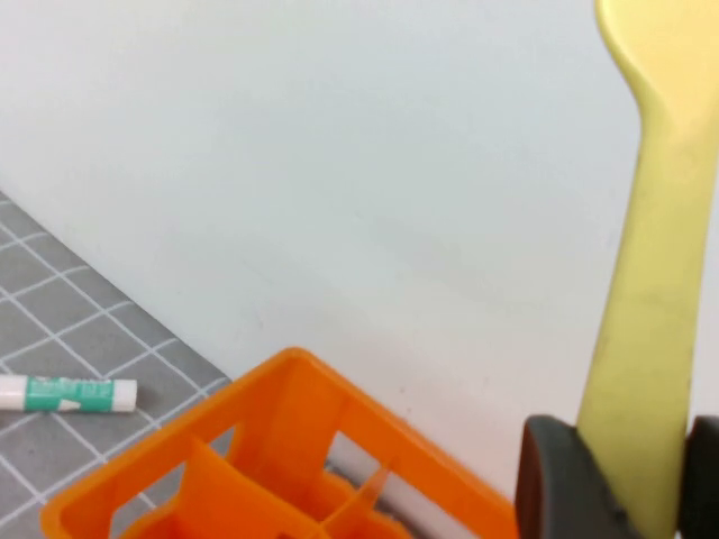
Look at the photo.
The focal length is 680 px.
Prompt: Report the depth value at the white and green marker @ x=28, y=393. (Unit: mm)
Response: 406 millimeters

